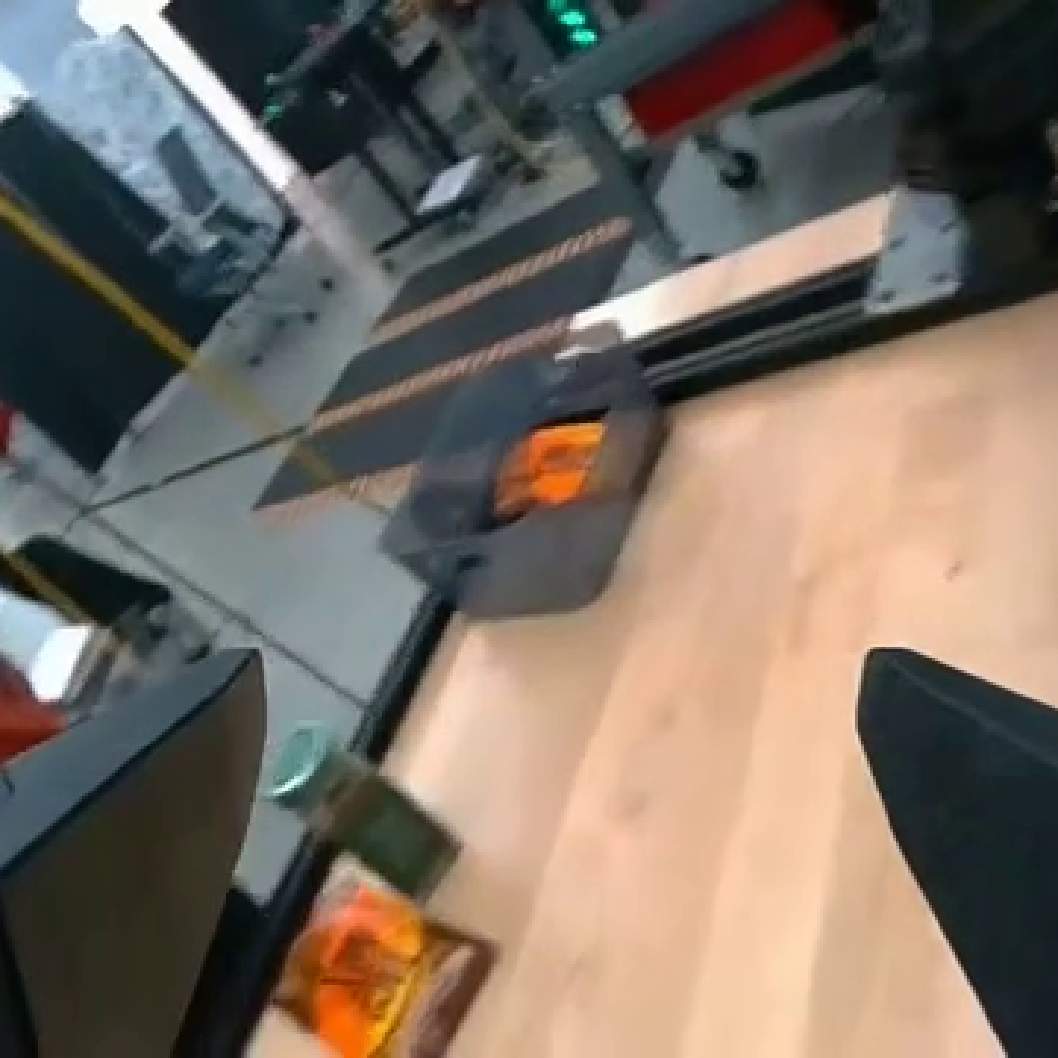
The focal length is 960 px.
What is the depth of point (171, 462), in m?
4.820
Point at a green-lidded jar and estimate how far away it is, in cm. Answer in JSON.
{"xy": [360, 812], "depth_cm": 47.5}
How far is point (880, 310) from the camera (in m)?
0.570
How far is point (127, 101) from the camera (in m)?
5.200
